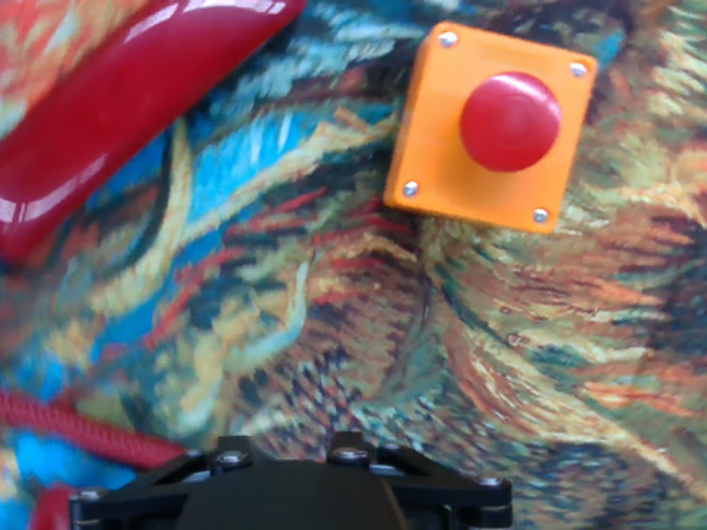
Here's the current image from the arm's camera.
is the orange box at (441,184) over 0.1 m wide
No.

